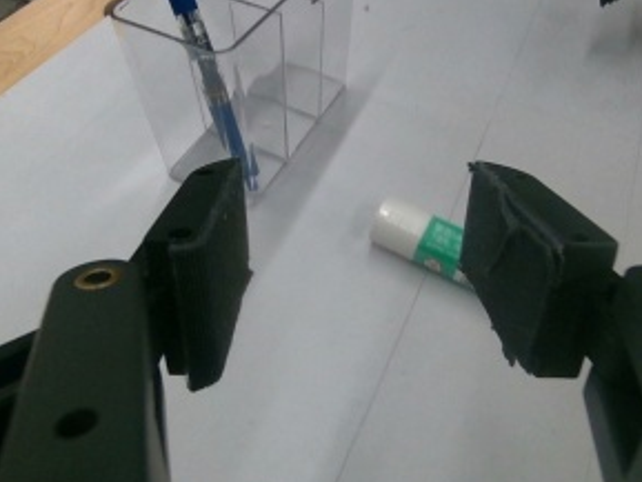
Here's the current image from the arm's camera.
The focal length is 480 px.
[request] Looking at this photo, what's the depth of the glue stick near (425, 243)? Tell me briefly.
[reply] Approximately 9.2 inches.
[request] What is the range offset of the surface at (101, 96) behind the surface at (167, 225)? Answer in a sentence.
[reply] The surface at (101, 96) is farther by 9.2 inches.
[request] How far away does the surface at (143, 174) sit from the point where this was shot? Tell me briefly.
[reply] Approximately 11.2 inches.
[request] How far does the camera sit from the surface at (500, 45)? Tell me briefly.
[reply] Looks like 14.3 inches.
[request] Work out whether the surface at (496, 161) or the surface at (500, 187) is the more distant one. Answer in a sentence.
[reply] It would be the surface at (496, 161).
